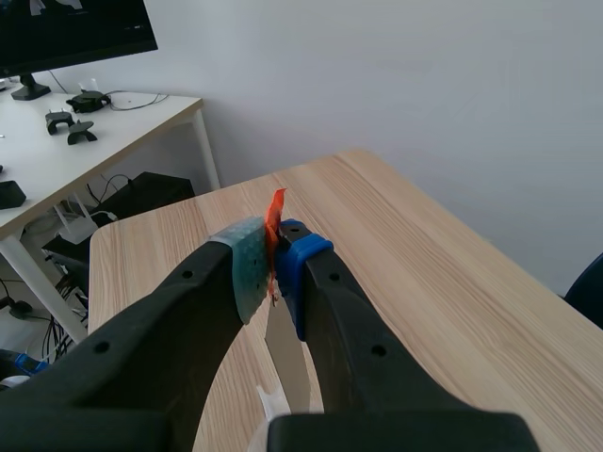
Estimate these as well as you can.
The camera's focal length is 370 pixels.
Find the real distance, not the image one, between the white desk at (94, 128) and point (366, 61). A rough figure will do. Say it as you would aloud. eighty centimetres
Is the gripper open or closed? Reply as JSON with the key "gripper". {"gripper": "closed"}
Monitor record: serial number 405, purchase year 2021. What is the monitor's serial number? The monitor's serial number is 405.
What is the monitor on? The white desk
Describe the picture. A black gripper with coloured wrapping on its fingertips is over a light wood-grain table, with a white desk holding a monitor and small black devices in the background.
